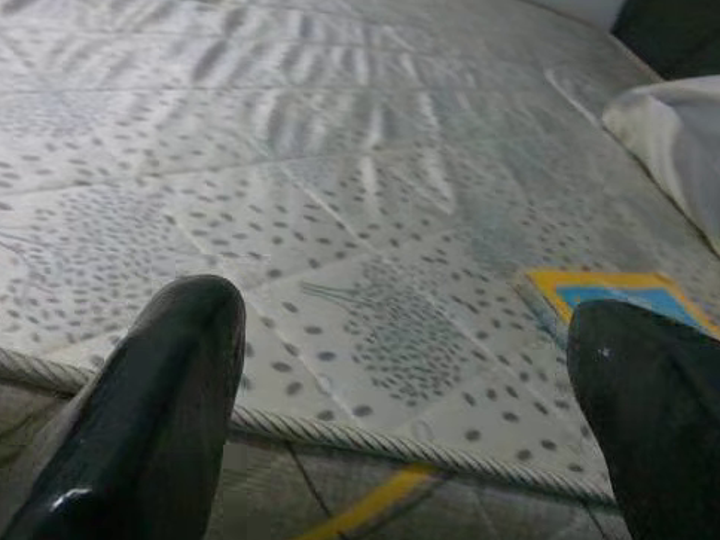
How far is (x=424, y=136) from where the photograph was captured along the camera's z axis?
0.56 metres

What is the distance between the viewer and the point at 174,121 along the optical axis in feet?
1.37

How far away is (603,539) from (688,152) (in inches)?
20.36

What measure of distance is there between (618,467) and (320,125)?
1.439ft

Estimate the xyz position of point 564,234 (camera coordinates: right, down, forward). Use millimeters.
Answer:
(172, -30, 498)

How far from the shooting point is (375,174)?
459 millimetres

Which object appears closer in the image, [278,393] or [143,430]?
[143,430]

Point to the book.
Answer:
(632,293)

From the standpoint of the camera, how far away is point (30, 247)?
0.928 ft

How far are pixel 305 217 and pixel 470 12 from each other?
88.1cm

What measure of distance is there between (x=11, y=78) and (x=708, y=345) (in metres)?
0.44

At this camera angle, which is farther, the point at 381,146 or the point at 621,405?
the point at 381,146

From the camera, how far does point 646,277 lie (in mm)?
475

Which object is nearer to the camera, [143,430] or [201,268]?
[143,430]

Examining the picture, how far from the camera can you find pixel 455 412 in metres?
0.29

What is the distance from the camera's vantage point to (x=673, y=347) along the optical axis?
0.248ft

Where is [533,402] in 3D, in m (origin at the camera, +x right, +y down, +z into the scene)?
(0.092, 0.070, 0.314)

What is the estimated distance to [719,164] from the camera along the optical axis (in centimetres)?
60.9
